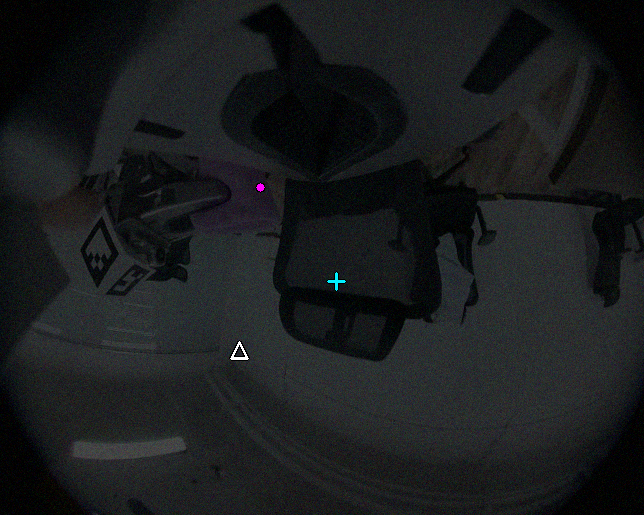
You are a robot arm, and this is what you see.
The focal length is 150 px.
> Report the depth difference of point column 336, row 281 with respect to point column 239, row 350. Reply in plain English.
About -1.75 metres.
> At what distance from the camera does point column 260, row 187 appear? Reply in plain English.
0.17 metres.
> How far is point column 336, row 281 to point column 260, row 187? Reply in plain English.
They're about 0.34 metres apart.
